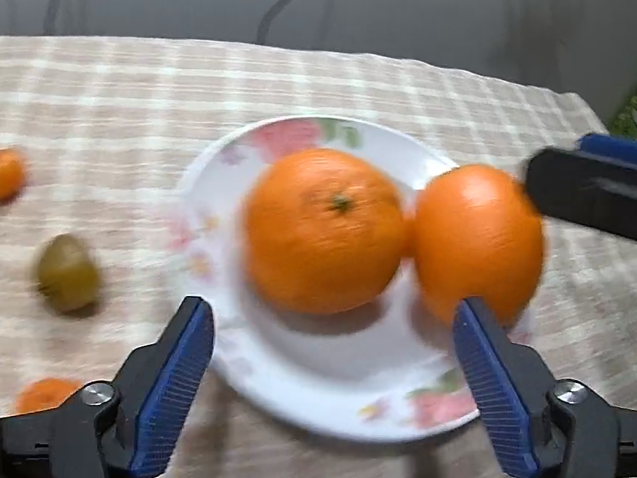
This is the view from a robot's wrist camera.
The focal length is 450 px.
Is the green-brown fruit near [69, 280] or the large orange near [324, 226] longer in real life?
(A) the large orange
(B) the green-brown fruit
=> (A) the large orange
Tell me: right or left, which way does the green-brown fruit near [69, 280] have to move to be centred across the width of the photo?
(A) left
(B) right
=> (B) right
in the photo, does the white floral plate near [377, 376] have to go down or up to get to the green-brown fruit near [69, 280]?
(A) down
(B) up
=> (B) up
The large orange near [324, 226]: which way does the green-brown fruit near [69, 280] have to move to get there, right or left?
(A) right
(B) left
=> (A) right
